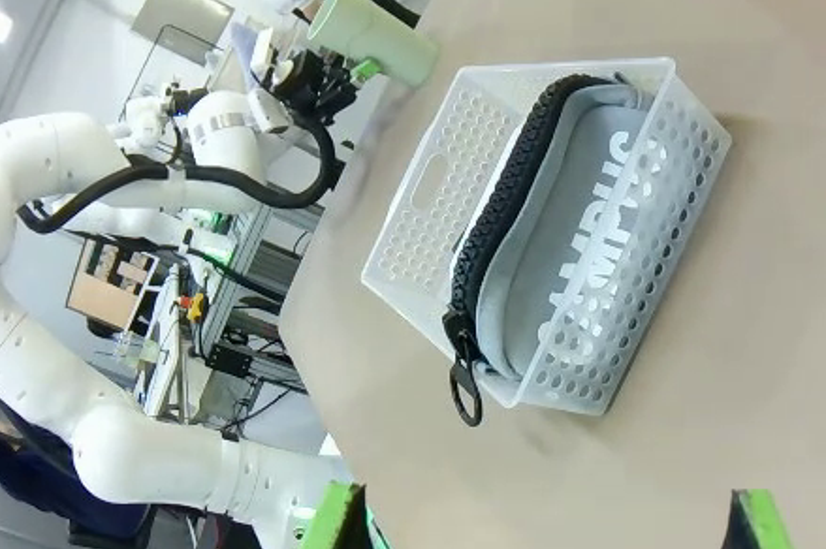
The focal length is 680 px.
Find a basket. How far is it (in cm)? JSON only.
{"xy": [657, 183], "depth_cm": 37.4}
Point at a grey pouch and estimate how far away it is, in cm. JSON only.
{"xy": [514, 254], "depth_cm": 39.2}
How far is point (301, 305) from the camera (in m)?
0.953
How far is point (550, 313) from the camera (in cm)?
39.7
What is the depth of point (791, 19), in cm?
39.2
